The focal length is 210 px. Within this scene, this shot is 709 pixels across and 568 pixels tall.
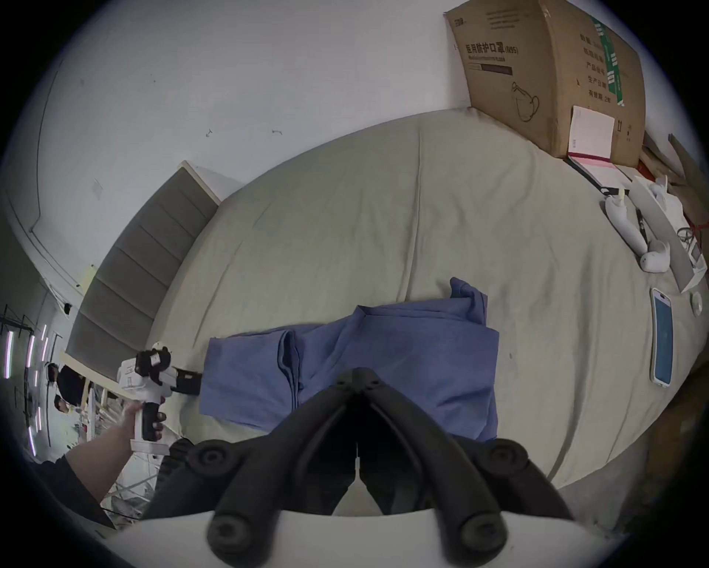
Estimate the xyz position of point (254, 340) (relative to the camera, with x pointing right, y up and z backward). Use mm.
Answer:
(-158, -90, -302)

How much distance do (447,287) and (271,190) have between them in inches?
28.76

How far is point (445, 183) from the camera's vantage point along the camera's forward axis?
365 millimetres

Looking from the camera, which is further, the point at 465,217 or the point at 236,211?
the point at 236,211

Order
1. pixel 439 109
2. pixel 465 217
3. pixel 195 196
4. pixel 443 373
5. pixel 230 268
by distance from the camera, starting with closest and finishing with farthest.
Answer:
pixel 443 373, pixel 465 217, pixel 230 268, pixel 439 109, pixel 195 196

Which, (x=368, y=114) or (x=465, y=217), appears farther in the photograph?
(x=368, y=114)

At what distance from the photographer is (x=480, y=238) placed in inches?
10.66

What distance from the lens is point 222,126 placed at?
0.726 m

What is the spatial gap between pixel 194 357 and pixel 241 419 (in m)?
0.249

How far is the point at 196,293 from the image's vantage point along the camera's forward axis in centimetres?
52.2

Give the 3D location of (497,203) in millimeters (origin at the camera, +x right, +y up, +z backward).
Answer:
(247, 139, -291)

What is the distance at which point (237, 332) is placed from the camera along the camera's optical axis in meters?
0.351

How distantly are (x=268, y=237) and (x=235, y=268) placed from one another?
0.118 m

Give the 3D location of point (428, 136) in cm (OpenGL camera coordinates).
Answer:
(23.2, 45.9, -52.2)

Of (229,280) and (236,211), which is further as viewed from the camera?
(236,211)

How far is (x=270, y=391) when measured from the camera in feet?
0.841

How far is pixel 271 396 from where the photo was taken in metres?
0.251

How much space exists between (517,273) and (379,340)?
0.660 feet

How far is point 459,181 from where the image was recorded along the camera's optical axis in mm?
355

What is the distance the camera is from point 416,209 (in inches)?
13.84

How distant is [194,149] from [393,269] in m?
1.309

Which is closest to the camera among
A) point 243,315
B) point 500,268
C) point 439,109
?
point 500,268
